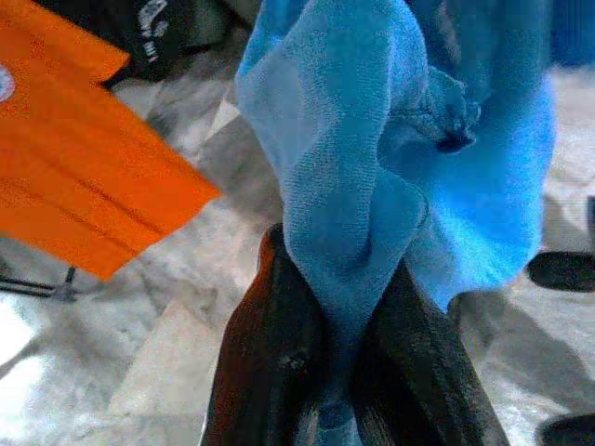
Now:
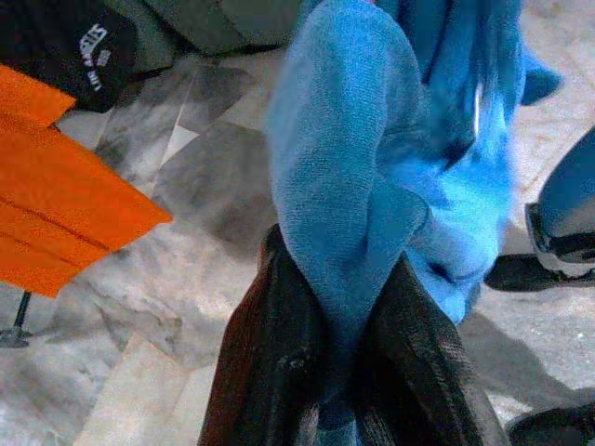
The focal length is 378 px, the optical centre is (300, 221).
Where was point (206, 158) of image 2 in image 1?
[251, 135]
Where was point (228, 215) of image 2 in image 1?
[269, 192]
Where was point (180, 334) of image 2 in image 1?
[215, 304]
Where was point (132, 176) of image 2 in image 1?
[179, 148]
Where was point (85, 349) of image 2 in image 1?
[126, 310]
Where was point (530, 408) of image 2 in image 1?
[567, 410]
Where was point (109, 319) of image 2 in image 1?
[149, 284]
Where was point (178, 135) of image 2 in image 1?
[223, 111]
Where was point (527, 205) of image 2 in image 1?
[590, 198]
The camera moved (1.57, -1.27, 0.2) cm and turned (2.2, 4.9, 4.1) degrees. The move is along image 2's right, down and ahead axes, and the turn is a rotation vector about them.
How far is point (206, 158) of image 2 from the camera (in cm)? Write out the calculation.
Same point in image 1: (251, 135)
Lens distortion: small
Without the rotation = (251, 135) rotated by (-2.2, -4.9, -4.1) degrees = (213, 154)
Shift in x = 213 − 206 = 7 px, too small to triangulate
Depth ≈ 99.4 cm
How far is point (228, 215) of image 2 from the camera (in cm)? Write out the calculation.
Same point in image 1: (269, 192)
Lens distortion: small
Without the rotation = (269, 192) rotated by (-2.2, -4.9, -4.1) degrees = (235, 210)
Shift in x = 235 − 228 = 7 px, too small to triangulate
Depth ≈ 90.7 cm
